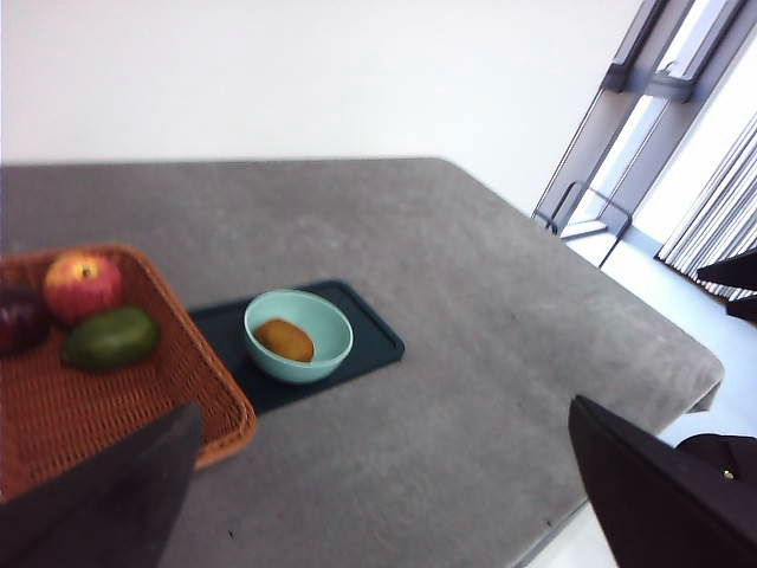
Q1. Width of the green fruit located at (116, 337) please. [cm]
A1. 5.2 centimeters, roughly.

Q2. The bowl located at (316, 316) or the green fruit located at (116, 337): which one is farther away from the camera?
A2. the bowl

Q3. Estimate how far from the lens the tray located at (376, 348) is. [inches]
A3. Estimated at 27.1 inches.

